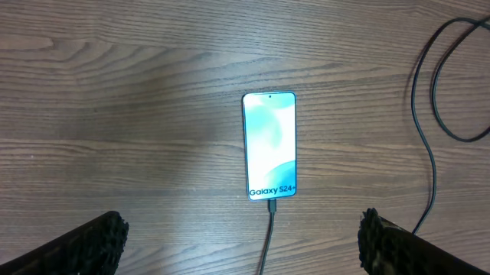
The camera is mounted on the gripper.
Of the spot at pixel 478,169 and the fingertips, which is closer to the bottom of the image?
the fingertips
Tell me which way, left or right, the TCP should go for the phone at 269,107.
right
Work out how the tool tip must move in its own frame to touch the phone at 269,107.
1.3 inches right, 1.6 inches down, 10.2 inches forward
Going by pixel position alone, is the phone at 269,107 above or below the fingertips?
above
